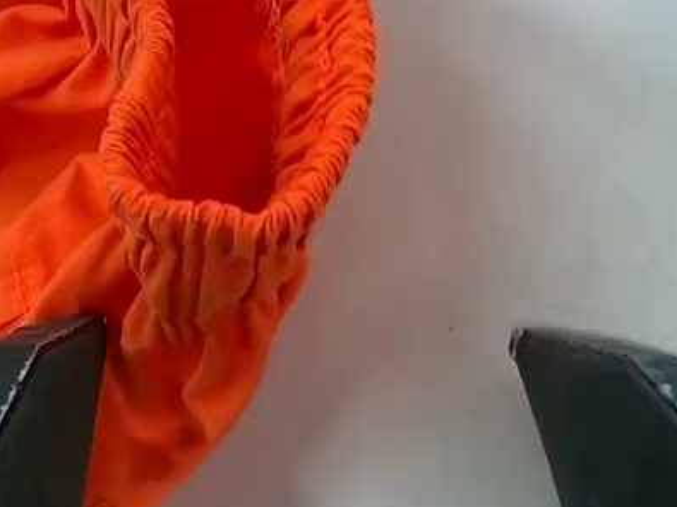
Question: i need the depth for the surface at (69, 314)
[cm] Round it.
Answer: I'd estimate 9 cm.

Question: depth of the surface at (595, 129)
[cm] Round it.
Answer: Approximately 14 cm.

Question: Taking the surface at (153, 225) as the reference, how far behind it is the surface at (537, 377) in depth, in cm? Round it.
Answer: Just about 2 cm.

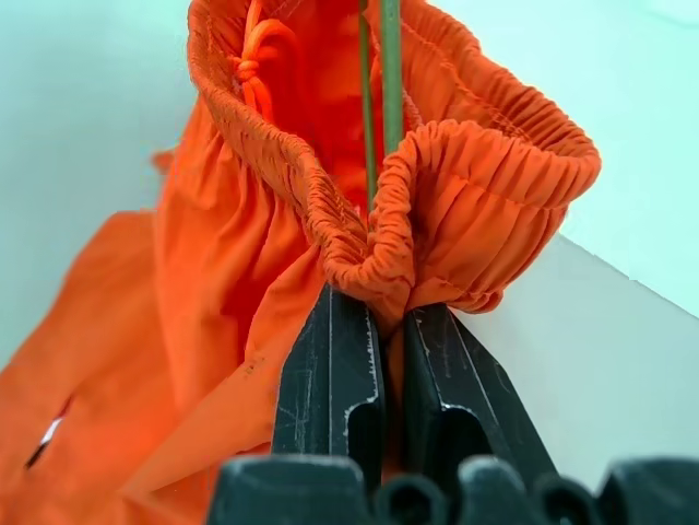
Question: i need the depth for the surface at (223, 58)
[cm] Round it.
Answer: I'd estimate 15 cm.

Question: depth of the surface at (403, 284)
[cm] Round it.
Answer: Approximately 7 cm.

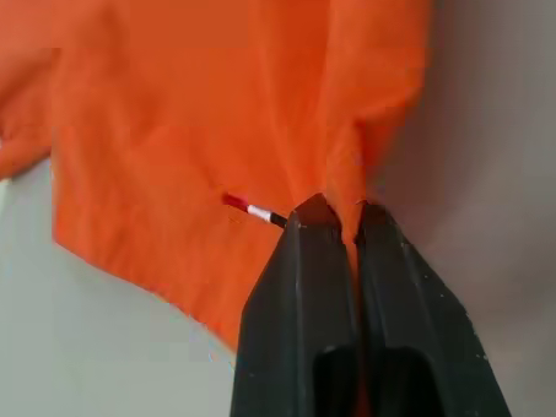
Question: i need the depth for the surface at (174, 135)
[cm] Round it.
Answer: I'd estimate 20 cm.

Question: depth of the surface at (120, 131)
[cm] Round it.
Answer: Approximately 21 cm.

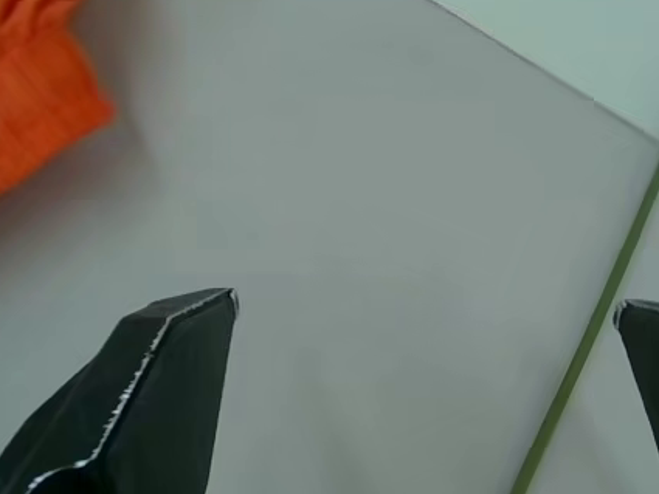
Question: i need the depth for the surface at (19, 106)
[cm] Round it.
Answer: I'd estimate 18 cm.

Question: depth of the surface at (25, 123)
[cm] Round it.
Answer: Approximately 18 cm.

